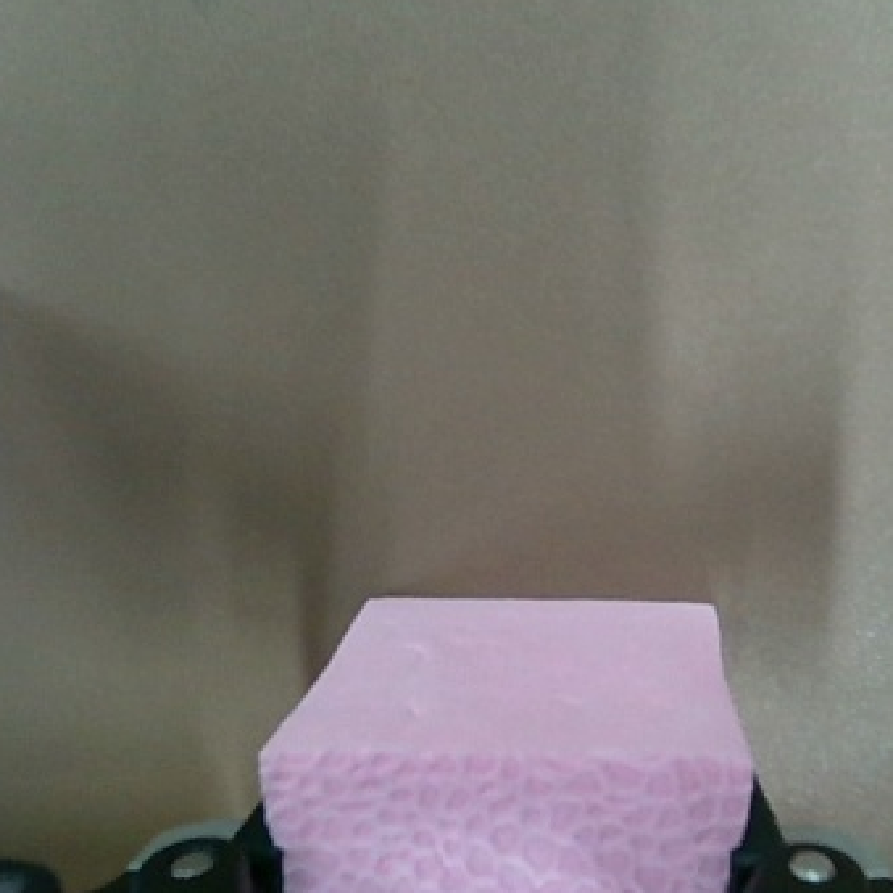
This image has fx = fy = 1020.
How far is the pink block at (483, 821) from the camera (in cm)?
12.5
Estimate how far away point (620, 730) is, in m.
0.13
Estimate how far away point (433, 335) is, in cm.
17.1
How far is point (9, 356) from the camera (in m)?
0.18
